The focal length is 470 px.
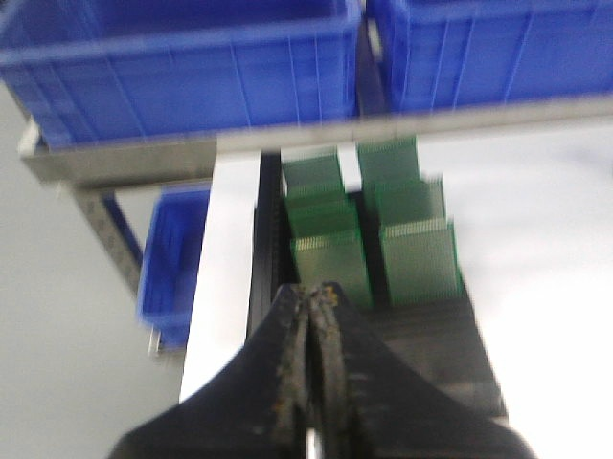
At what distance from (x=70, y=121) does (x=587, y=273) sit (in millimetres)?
598

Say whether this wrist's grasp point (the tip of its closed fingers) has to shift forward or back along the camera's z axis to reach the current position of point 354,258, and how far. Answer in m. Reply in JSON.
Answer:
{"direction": "forward", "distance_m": 0.271}

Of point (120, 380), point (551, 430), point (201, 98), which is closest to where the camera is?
point (551, 430)

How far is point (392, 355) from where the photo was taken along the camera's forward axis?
80 millimetres

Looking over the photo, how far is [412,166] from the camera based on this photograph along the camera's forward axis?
1.528 ft

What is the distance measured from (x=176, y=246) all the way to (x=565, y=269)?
89.1 centimetres

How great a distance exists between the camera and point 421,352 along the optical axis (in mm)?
380

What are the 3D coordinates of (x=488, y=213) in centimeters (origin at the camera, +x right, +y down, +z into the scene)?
(20.2, 0.4, 52.7)

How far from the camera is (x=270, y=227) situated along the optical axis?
16.44 inches

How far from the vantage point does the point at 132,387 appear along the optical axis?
1.167 metres

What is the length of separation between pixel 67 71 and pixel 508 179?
1.689 ft

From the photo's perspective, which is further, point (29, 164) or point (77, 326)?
point (77, 326)

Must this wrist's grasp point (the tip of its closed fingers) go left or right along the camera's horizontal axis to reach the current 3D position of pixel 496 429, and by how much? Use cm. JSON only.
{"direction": "right", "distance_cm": 2.3}

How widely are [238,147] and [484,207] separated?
0.313 metres

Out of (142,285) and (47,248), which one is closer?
(142,285)

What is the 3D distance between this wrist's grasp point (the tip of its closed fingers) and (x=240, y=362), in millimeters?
41

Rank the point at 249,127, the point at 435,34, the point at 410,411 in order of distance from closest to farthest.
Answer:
the point at 410,411, the point at 435,34, the point at 249,127

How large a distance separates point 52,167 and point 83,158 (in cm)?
4.9

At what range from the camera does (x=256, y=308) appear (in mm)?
363

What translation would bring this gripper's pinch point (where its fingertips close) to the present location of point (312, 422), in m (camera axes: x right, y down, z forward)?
(0.002, 0.028, 0.021)

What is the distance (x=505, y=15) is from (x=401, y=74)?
0.124 m

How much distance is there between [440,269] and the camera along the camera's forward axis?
1.276 feet

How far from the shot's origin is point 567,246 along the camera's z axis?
487mm

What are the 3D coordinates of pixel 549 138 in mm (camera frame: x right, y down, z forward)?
(307, -92, 603)

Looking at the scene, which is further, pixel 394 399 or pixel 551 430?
pixel 551 430

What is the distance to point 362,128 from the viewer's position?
609 mm

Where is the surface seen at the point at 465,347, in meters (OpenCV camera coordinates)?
(0.126, 0.109, 0.377)
